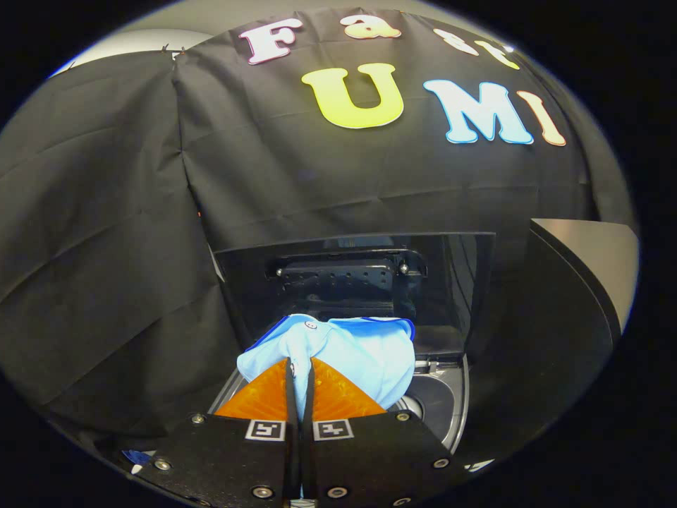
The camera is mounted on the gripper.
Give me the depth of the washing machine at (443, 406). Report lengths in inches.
8.4
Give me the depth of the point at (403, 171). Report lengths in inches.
27.2
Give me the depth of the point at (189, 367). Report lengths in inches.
22.6
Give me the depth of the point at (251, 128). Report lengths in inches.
24.2
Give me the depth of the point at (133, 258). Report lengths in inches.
18.4
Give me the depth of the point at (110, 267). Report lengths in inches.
15.8
